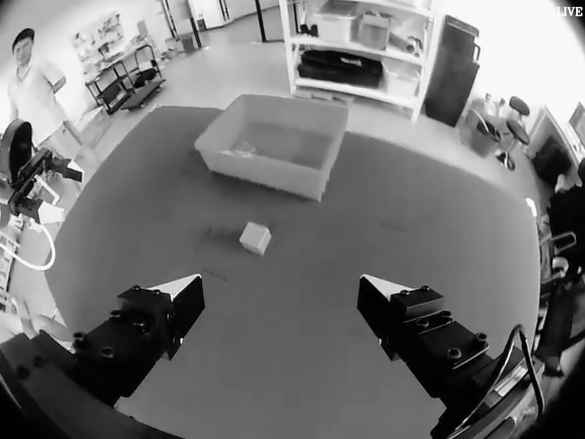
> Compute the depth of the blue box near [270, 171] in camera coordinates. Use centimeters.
30.6 cm.
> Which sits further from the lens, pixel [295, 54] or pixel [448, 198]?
Pixel [295, 54].
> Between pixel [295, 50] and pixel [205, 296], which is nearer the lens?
Pixel [205, 296].
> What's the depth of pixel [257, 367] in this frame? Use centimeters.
22.6 cm.
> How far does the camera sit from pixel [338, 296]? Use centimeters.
26.5 cm.
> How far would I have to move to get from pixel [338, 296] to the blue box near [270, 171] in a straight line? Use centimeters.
19.8 cm.
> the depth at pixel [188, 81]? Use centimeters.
210.2 cm.
